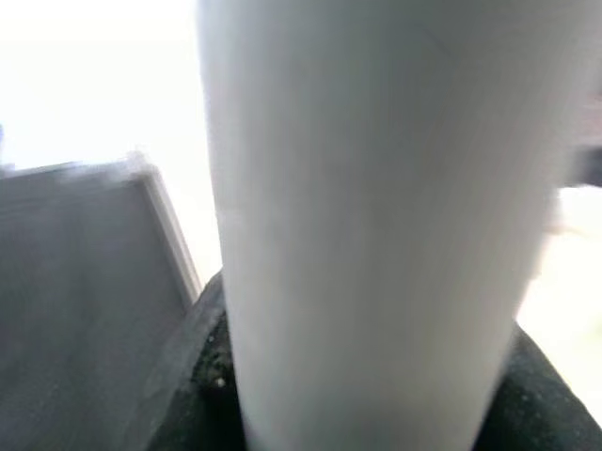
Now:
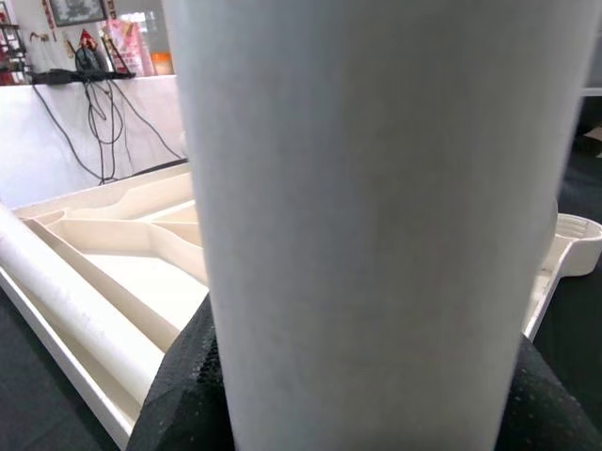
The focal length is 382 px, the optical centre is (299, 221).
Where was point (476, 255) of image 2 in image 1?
[446, 194]
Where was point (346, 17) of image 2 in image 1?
out of view
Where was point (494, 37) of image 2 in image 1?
out of view
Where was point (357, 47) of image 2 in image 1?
out of view
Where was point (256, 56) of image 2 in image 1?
out of view
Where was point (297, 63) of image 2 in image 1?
out of view
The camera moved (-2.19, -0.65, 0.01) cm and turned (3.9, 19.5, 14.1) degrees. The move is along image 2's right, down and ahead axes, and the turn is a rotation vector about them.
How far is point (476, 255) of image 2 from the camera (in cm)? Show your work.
Same point in image 1: (446, 194)
Lens distortion: small
With the camera's turn undone = (446, 194) rotated by (-3.9, -19.5, -14.1) degrees = (303, 204)
Shift in x = 303 - 476 = -173 px
Pixels from centre = 303 - 299 = 4 px
Depth = (focal length * move right - pixels from centre * move ahead) / shift = (382 * (-2.19) - 4 * 0.01) / (-173) = (-836.58 - 0.04) / (-173) = -836.62 / (-173) = 4.8 cm
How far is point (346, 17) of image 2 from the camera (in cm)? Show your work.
Same point in image 1: out of view, so can't triangulate
Depth by eye ~ 3.8 cm
